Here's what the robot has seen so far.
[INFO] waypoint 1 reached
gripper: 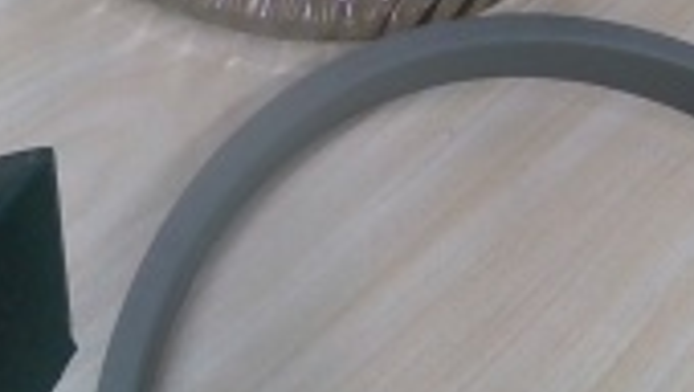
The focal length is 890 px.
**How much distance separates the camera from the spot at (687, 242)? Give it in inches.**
8.4 inches

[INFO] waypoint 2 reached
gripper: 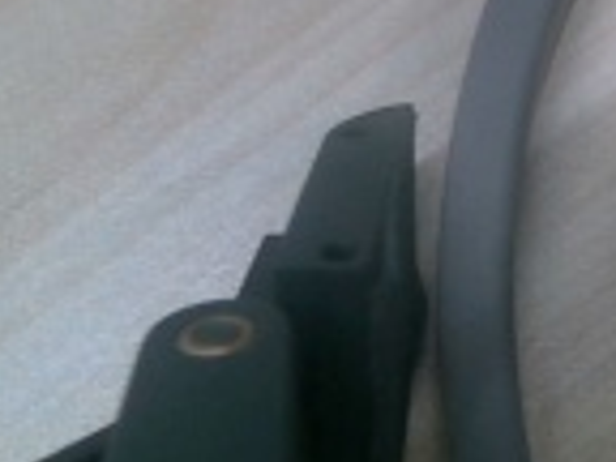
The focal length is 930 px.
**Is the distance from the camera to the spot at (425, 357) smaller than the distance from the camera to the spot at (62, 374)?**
Yes

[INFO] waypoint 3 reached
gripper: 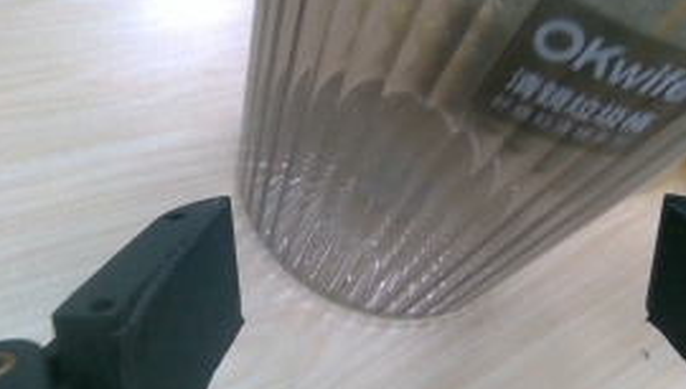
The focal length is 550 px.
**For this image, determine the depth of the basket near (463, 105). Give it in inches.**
5.7 inches

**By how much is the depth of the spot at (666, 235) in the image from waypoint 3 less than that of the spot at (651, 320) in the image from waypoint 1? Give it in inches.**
4.4 inches

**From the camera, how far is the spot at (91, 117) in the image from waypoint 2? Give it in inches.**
4.8 inches

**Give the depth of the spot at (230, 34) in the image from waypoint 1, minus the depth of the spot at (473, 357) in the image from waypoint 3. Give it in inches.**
-3.0 inches

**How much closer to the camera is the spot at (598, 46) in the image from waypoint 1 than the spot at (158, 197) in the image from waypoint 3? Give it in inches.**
2.7 inches

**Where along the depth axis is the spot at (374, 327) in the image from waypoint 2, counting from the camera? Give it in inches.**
2.9 inches

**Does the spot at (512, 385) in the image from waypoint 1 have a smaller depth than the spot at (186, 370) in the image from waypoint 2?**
No

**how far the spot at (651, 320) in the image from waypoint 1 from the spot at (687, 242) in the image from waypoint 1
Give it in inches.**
0.9 inches

